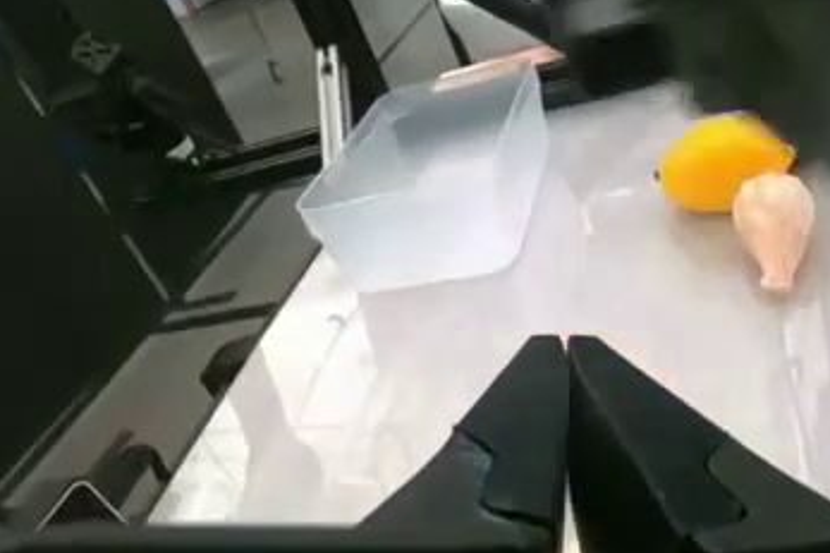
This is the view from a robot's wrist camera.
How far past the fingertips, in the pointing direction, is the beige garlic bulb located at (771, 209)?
Around 24.4 centimeters.

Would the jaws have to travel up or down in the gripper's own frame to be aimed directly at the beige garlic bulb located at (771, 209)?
Down.

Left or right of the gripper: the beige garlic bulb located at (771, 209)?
Right.

